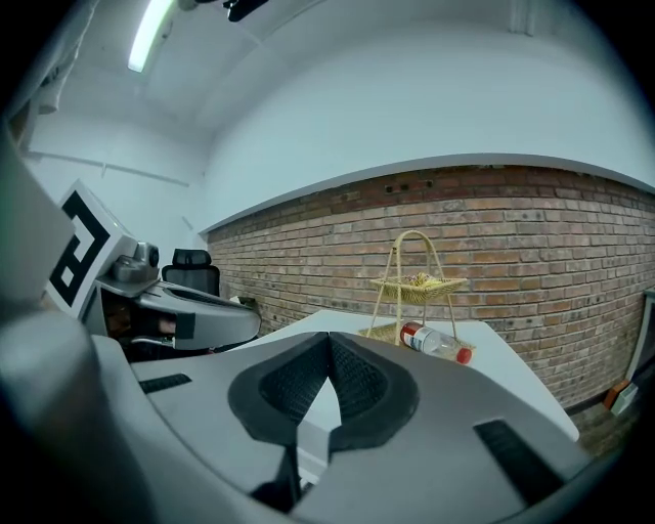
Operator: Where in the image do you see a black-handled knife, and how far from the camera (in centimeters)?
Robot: This image doesn't seem to have a black-handled knife in it.
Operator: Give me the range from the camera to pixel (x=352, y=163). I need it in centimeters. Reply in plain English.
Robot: 66.5 centimetres from the camera.
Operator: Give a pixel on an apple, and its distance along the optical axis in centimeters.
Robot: I can't find the apple in this picture.
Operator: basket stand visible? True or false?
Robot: True
